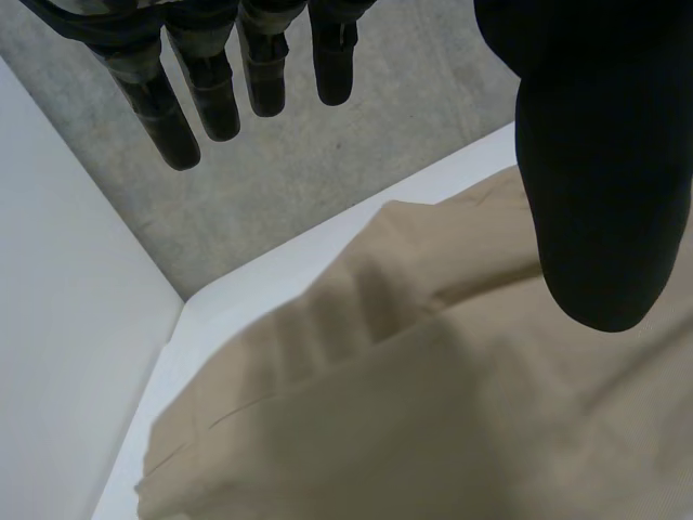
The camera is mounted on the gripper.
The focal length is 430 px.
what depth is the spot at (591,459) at About 8 in.
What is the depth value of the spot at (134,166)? About 26 in from the camera.
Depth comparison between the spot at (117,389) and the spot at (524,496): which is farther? The spot at (117,389) is the more distant one.
